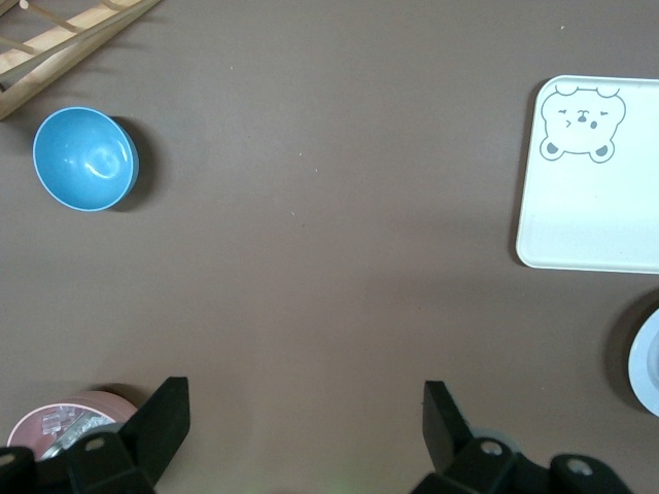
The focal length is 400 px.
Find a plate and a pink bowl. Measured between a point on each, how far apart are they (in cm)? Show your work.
Plate: pixel (589, 215), depth ≈ 57.5 cm
Pink bowl: pixel (108, 406), depth ≈ 58.1 cm
Offset in the image plane ≈ 75.6 cm
Depth offset = 58.1 - 57.5 = 0.6 cm
Distance = sqrt(offset in the image plane^2 + depth offset^2) = sqrt(75.6^2 + 0.6^2) = 75.6 cm
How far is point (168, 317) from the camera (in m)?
0.617
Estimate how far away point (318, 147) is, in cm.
56.5
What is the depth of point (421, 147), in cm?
56.3
